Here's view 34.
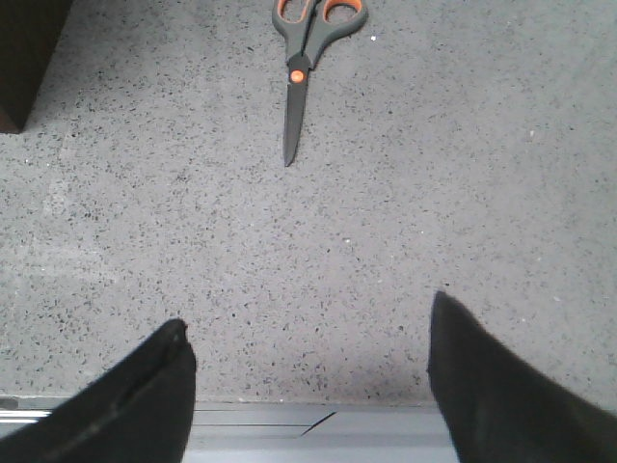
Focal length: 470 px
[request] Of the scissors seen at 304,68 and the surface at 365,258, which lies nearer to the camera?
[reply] surface at 365,258
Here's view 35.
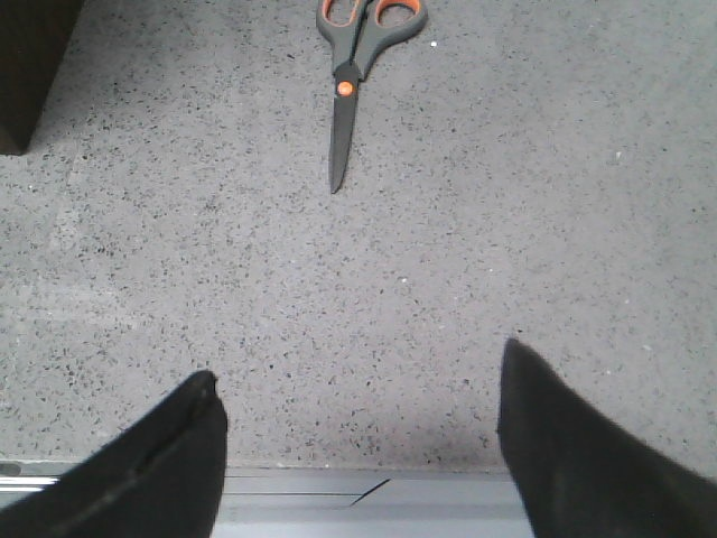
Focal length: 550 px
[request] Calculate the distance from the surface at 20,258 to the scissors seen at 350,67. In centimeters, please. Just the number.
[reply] 23.3
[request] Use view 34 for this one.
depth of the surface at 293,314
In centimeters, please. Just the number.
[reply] 29.0
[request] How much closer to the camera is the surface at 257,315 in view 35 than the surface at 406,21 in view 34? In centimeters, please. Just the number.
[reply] 12.4
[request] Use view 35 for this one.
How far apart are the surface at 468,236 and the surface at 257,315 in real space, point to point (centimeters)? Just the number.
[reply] 13.4
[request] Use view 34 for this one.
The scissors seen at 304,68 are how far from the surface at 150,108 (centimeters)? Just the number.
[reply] 12.1
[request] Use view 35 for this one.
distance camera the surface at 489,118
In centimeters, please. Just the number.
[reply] 38.1
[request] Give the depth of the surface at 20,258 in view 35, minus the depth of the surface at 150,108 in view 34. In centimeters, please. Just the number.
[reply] -5.0
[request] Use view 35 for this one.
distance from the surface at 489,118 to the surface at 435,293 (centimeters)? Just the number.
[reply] 14.2
